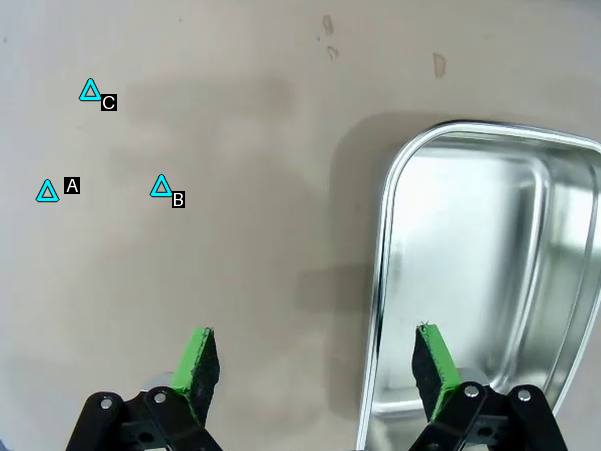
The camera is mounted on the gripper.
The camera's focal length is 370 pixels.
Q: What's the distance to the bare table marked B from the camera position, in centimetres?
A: 17.1
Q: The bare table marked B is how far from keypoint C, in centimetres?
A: 6.5
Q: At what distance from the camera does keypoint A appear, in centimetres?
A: 16.8
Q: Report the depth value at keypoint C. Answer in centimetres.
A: 15.6
